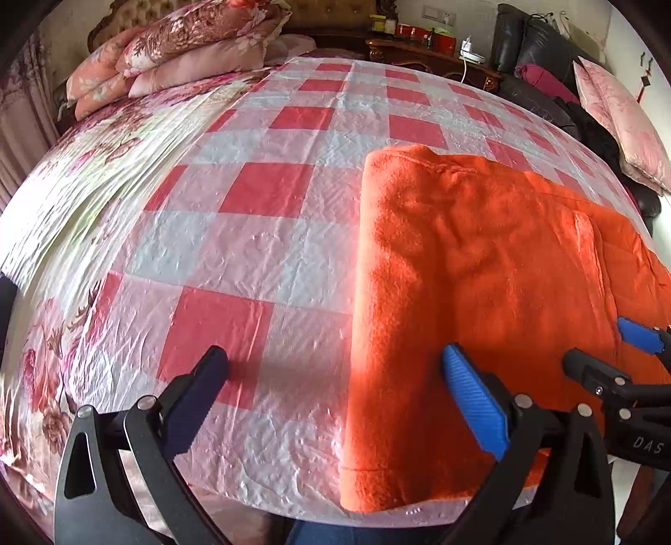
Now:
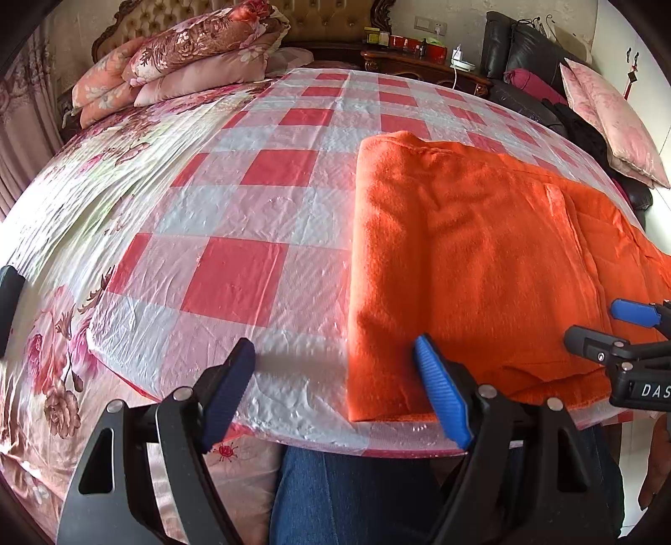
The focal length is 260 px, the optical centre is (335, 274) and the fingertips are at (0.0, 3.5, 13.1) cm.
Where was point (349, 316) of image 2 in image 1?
[346, 401]
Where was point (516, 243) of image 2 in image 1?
[542, 290]
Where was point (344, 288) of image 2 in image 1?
[340, 366]
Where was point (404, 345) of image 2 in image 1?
[406, 436]
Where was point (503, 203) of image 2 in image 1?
[530, 238]
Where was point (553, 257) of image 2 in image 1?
[577, 303]
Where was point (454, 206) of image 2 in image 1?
[477, 242]
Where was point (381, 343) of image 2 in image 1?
[381, 433]
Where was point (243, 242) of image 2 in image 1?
[221, 297]
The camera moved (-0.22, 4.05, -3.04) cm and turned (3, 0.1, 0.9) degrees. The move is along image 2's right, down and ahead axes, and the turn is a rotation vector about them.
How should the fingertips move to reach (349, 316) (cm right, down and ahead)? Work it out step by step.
Match in image 1: (346, 401)
Lens distortion: too large to triangulate
Estimated depth: about 12.4 cm
Right of the camera = (x - centre x) * depth / focal length = (349 - 335) * 12.4 / 260 = 0.7 cm
Down from the camera = (y - centre y) * depth / focal length = (316 - 274) * 12.4 / 260 = 2.0 cm
From the fingertips = (right, down, depth) - fingertips = (0.7, 2.0, 12.4) - (0.0, 3.5, 13.1) = (0.7, -1.5, -0.7) cm
Would closing now pinch that exact spot? maybe
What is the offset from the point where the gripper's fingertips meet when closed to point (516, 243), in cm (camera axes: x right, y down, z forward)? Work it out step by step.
Match in image 1: (542, 290)
Lens distortion: too large to triangulate
Estimated depth: about 15.3 cm
Right of the camera: about 13.0 cm
Down from the camera: about -2.2 cm
From the fingertips = (right, down, depth) - fingertips = (13.0, -2.2, 15.3) - (0.0, 3.5, 13.1) = (13.0, -5.7, 2.2) cm
Would closing now pinch that exact spot? no
